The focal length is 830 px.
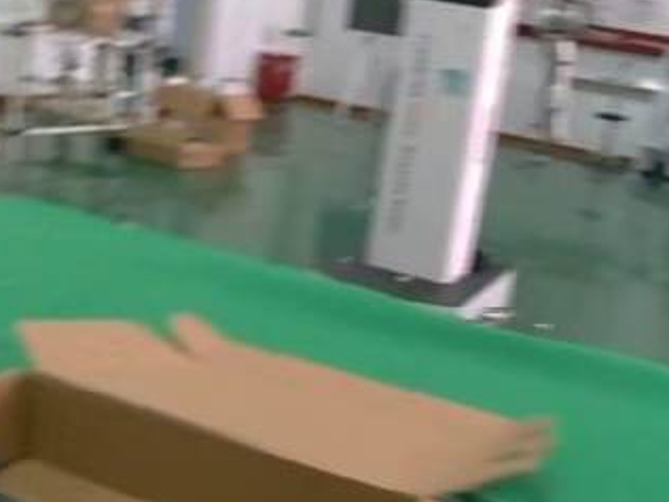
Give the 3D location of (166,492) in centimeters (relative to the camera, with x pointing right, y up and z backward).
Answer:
(-8.8, -12.8, -44.4)

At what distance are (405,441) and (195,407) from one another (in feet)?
0.434

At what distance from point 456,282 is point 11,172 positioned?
9.403 feet

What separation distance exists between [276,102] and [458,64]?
4780 mm

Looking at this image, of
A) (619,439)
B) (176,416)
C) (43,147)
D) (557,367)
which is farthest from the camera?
(43,147)

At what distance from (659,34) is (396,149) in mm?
4316

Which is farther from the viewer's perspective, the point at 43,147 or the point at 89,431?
the point at 43,147

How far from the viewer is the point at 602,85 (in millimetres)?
6138

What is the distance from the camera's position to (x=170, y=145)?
519.8 cm

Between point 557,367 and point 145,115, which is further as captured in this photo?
point 145,115

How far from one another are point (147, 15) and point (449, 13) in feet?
12.313

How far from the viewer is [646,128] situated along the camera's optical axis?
6087mm

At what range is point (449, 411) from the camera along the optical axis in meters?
0.580

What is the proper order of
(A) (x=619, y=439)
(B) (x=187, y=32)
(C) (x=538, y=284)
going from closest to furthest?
(A) (x=619, y=439) → (C) (x=538, y=284) → (B) (x=187, y=32)

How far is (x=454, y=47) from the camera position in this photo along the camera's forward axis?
2360 mm

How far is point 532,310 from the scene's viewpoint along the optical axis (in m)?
3.292

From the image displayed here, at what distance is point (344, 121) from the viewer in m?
7.010

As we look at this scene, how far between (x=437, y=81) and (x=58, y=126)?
3.605 meters

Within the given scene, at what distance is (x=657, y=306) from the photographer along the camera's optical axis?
3.532m

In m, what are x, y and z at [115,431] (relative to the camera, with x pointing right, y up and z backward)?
(-0.116, -0.097, -0.452)

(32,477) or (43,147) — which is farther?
(43,147)

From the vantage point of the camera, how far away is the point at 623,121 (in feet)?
20.161

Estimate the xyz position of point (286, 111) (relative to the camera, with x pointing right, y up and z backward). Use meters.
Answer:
(-0.393, 1.200, -7.326)
